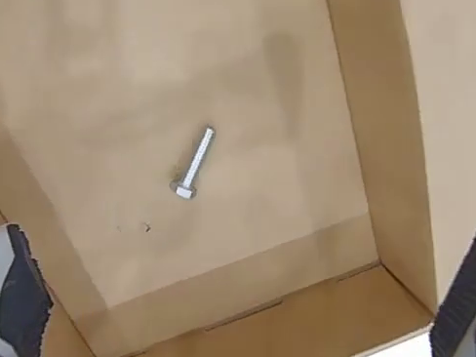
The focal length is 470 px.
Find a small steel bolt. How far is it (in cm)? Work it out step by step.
Pixel: (181, 185)
Opposite edges: (178, 196), (211, 143)
Apparent size = sqrt((211 - 178)^2 + (196 - 143)^2) = 62 px
Actual size ≈ 3.4 cm
Distance = focal length * actual size / apparent size = 470 * 3.4 / 62 = 25.8 cm
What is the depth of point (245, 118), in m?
0.257
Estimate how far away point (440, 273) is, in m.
0.251
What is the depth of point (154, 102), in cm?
24.4
